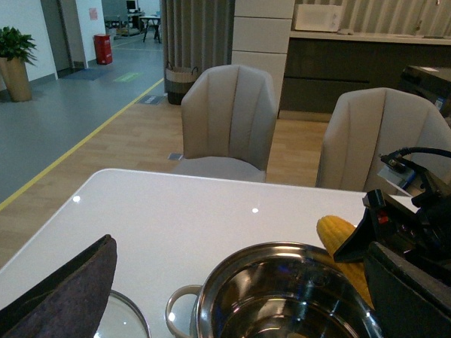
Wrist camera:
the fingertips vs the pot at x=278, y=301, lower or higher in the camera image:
Higher
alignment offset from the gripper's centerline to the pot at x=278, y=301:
Right: 3.2 inches, then down: 10.8 inches
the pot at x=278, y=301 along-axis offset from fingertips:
7.8 inches
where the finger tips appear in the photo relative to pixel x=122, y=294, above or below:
Above
